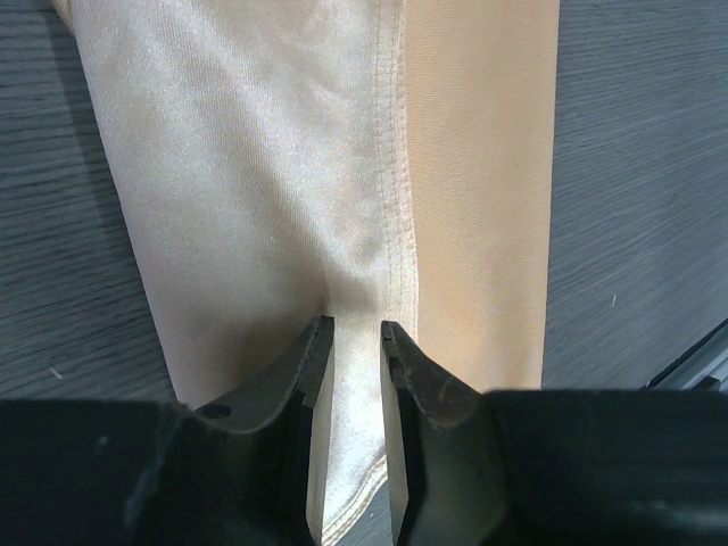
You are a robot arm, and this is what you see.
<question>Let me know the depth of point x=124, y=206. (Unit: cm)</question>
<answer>11.1 centimetres</answer>
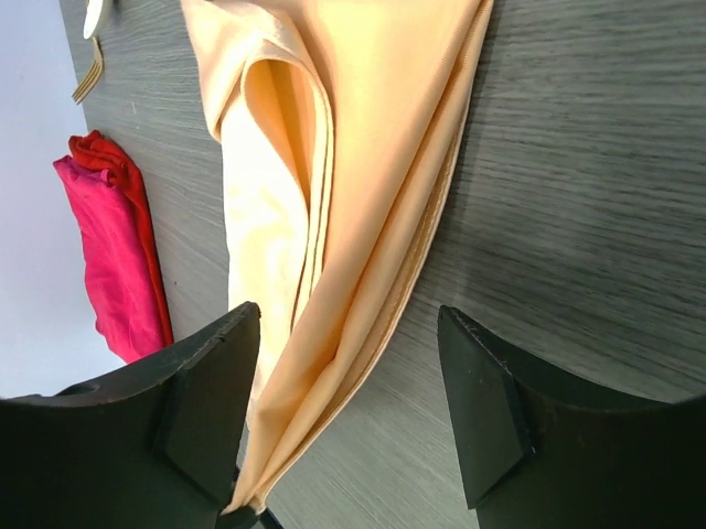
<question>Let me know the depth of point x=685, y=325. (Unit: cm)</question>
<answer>10.4 centimetres</answer>
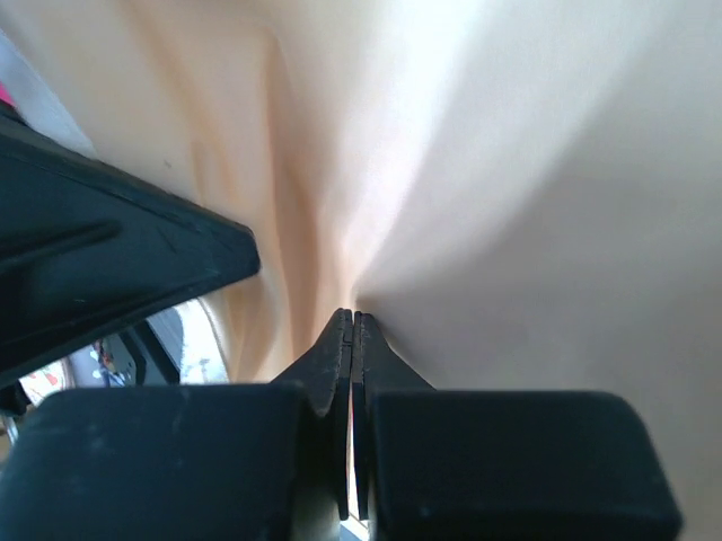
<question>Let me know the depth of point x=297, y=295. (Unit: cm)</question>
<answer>16.3 centimetres</answer>
